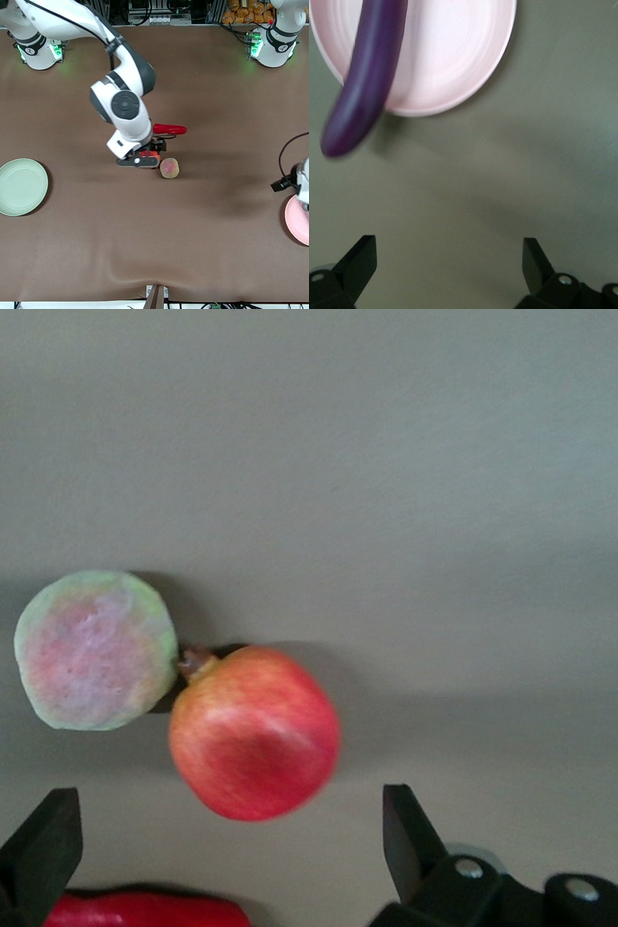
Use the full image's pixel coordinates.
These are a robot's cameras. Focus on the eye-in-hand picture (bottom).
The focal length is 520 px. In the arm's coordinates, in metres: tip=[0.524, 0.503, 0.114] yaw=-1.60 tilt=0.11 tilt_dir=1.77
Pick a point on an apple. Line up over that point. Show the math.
Apple: at (254, 735)
Spot straight below the gripper: (253, 731)
Gap right in the image ~ 0.001 m
Gap up in the image ~ -0.002 m
Image right, in the arm's axes = (cos(yaw), sin(yaw)) = (cos(-1.60), sin(-1.60)) = (-0.029, -1.000)
Image up, in the arm's axes = (-sin(yaw), cos(yaw)) = (1.000, -0.029)
Move = gap right * image right + gap up * image up = 0.001 * (-0.029, -1.000) + (-0.002) * (1.000, -0.029) = (-0.002, -0.001) m
New position = tip + move = (0.524, 0.503) + (-0.002, -0.001) = (0.522, 0.502) m
Distance to move = sqrt((-0.002)**2 + (-0.001)**2) = 0.002 m
Lined up before moving (within 0.02 m)? 0.002 < 0.02, so yes
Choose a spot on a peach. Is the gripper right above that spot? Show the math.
Peach: at (95, 648)
Spot straight below the gripper: (253, 731)
Gap right in the image ~ -0.066 m
Gap up in the image ~ 0.036 m
Image right, in the arm's axes = (cos(yaw), sin(yaw)) = (cos(-1.60), sin(-1.60)) = (-0.029, -1.000)
Image up, in the arm's axes = (-sin(yaw), cos(yaw)) = (1.000, -0.029)
Move = gap right * image right + gap up * image up = -0.066 * (-0.029, -1.000) + 0.036 * (1.000, -0.029) = (0.038, 0.065) m
New position = tip + move = (0.524, 0.503) + (0.038, 0.065) = (0.562, 0.568) m
Distance to move = sqrt(0.038**2 + 0.065**2) = 0.075 m
Lined up (within 0.02 m)? 0.075 >= 0.02, so no
